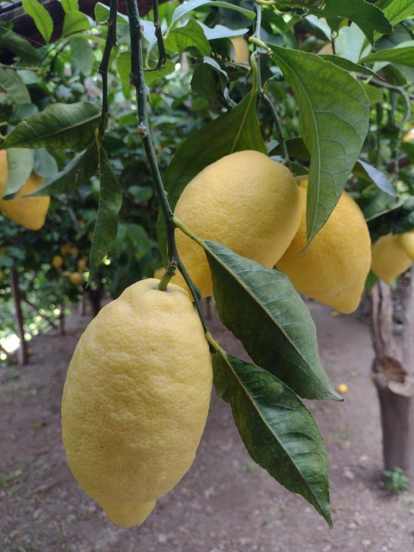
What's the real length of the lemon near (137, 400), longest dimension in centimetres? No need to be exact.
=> 12cm
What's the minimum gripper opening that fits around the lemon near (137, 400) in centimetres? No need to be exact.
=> 7cm
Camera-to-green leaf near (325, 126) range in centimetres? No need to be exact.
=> 35cm
